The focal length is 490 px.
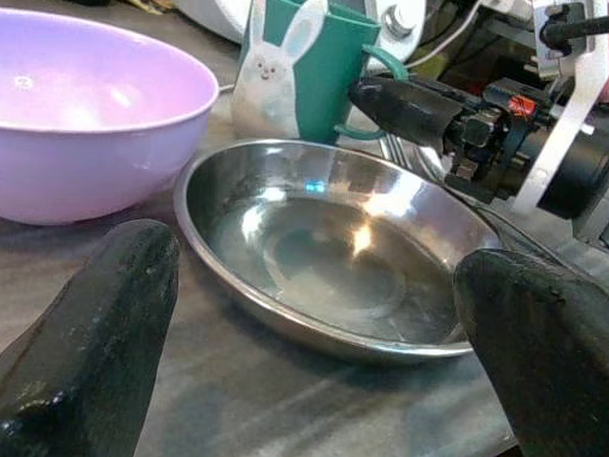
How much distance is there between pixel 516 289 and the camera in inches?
3.29

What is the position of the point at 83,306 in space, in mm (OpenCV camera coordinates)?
(-30, 11, 66)

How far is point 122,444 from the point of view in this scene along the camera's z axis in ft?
0.234

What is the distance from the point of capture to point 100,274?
2.91 inches

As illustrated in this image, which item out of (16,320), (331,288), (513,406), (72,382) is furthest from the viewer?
(331,288)

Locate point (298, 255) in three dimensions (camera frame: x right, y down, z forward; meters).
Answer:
(-0.003, 0.013, 0.237)

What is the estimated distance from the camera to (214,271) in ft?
0.571

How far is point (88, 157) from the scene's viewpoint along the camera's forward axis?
0.544ft

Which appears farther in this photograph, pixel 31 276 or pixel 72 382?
pixel 31 276

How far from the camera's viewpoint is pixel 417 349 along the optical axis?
165mm

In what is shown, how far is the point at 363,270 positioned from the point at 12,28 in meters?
0.214

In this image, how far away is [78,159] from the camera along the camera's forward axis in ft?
0.540

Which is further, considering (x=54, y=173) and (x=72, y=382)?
(x=54, y=173)

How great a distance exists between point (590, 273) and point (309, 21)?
223mm

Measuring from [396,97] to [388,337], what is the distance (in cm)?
13.1

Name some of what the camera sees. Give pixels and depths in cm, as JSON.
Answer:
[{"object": "plate", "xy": [332, 244], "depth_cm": 25.1}, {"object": "mug", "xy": [309, 64], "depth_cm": 27.2}, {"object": "purple bowl", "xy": [39, 105], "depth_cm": 24.1}]

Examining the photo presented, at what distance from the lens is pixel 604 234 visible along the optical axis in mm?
237

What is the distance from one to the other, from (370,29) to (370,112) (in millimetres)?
46
